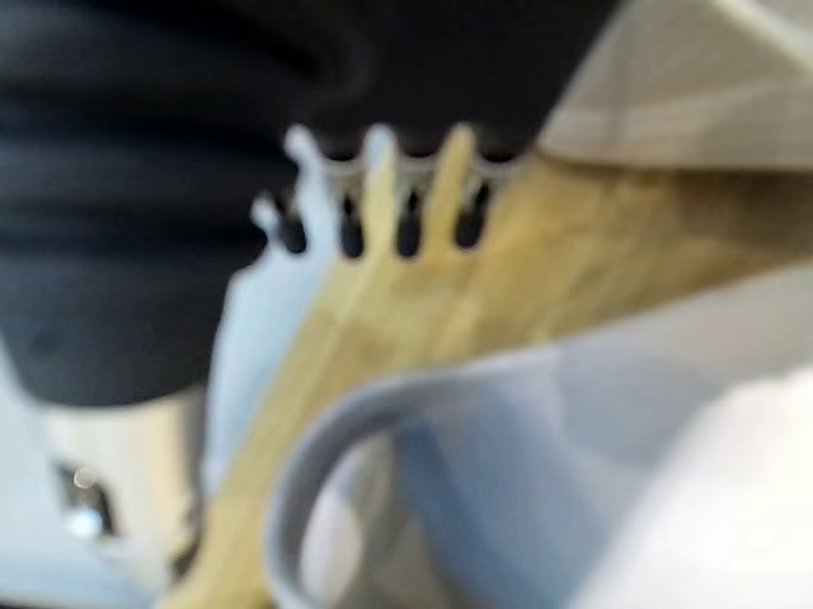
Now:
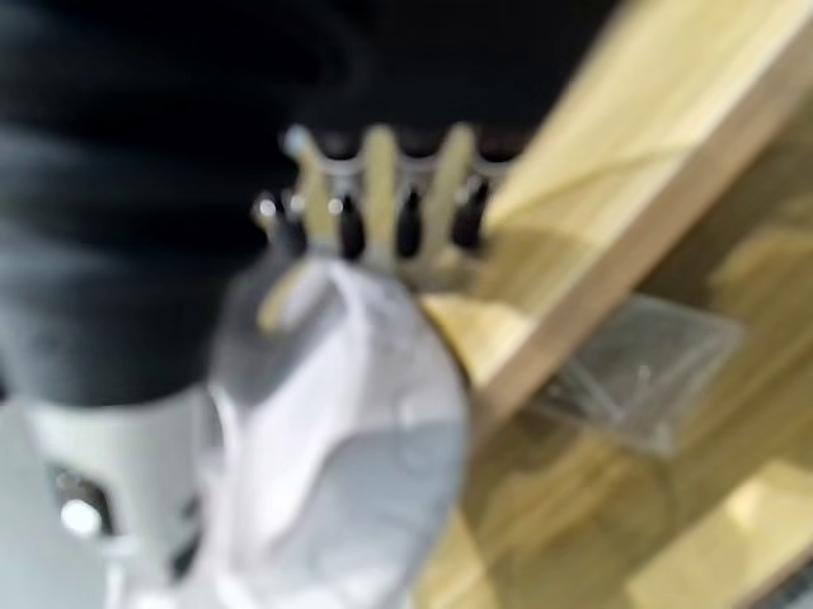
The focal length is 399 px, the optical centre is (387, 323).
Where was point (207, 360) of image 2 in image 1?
on the gripper
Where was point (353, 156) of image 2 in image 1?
on the gripper
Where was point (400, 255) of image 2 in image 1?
on the gripper
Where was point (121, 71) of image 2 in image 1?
on the gripper
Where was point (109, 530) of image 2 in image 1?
on the gripper
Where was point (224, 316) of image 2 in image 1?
on the gripper
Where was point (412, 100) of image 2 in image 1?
on the gripper
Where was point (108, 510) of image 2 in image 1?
on the gripper
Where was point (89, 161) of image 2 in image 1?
on the gripper
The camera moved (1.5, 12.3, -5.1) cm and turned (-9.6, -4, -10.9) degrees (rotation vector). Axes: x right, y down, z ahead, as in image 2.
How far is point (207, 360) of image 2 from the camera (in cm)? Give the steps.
Same point in image 1: it moves with the camera, so can't triangulate
Depth by eye ≈ 7.7 cm
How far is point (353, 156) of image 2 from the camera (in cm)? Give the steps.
Same point in image 1: it moves with the camera, so can't triangulate
Depth by eye ≈ 9.7 cm
